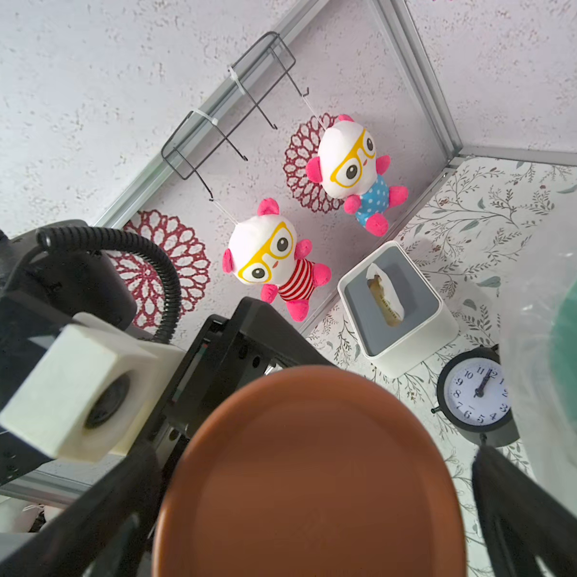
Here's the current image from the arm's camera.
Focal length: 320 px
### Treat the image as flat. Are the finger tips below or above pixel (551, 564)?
Above.

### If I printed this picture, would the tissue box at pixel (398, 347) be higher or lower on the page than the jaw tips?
Higher.

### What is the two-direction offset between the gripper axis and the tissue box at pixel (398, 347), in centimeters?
Right: 10.5 cm / down: 17.2 cm.

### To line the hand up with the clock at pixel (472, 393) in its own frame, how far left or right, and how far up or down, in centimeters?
Right: 17.0 cm / down: 17.4 cm.

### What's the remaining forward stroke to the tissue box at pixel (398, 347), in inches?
~11.1 in.

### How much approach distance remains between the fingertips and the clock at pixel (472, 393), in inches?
~8.1 in.

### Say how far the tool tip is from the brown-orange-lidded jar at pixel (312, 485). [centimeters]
~1.1 cm.

